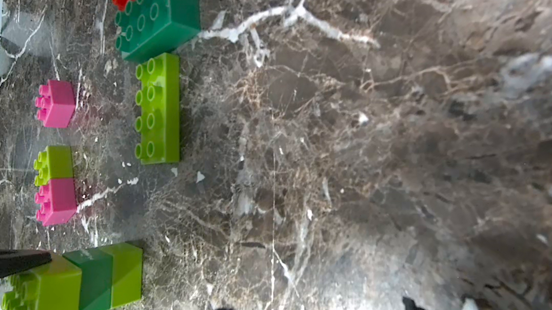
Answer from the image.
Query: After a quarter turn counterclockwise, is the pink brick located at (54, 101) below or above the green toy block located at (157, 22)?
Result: Below
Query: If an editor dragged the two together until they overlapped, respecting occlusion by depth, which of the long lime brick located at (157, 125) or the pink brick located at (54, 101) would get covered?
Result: The pink brick
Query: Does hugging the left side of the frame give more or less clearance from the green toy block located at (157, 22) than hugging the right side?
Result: Less
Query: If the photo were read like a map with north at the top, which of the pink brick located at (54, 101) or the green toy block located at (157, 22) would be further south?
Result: The pink brick
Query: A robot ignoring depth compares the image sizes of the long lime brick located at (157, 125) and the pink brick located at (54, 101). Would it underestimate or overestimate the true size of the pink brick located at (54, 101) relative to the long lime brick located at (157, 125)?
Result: Underestimate
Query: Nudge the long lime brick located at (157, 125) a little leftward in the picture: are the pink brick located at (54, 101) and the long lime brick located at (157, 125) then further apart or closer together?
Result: Closer together
